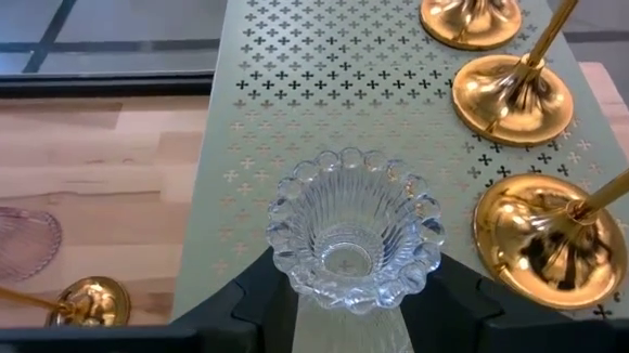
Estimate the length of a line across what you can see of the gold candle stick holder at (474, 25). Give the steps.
True size ≈ 6.4 cm
Edges: (423, 25), (521, 25)
Size in the image = 521 - 423 = 98 px
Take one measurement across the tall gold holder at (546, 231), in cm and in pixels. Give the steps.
True size ≈ 5.8 cm
Edges: (569, 183), (595, 303)
Size in the image = √((595 - 569)² + (303 - 183)²) = 123 px
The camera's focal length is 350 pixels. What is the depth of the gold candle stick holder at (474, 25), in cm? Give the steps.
Depth = focal length · true size / size in the image = 350 · 6.4 / 98 = 22.9 cm
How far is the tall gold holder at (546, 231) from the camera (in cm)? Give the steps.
Depth = focal length · true size / size in the image = 350 · 5.8 / 123 = 16.5 cm
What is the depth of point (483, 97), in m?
0.201
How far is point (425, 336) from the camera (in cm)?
8.3
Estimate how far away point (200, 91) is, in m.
0.410
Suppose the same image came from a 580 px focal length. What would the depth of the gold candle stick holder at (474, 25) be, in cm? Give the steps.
Depth = focal length · true size / size in the image = 580 · 6.4 / 98 = 37.9 cm
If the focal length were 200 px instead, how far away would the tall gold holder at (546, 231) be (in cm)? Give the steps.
Depth = focal length · true size / size in the image = 200 · 5.8 / 123 = 9.4 cm
